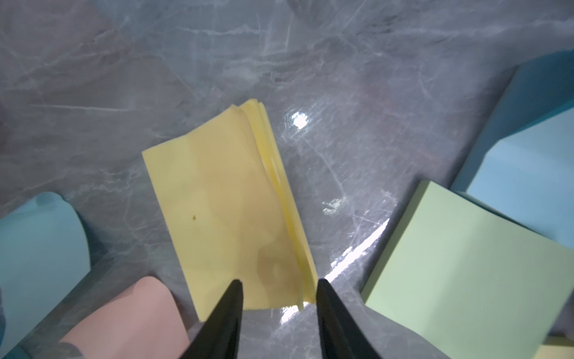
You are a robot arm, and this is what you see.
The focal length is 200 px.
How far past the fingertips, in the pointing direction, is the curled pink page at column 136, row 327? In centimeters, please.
1.3 centimeters.

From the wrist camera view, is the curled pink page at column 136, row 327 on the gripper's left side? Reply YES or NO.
YES.

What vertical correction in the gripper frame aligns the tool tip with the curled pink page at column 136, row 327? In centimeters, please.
Down by 5.4 centimeters.

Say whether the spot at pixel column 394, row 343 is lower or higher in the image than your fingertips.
Lower.

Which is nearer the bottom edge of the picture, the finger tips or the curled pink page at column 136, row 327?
The curled pink page at column 136, row 327.

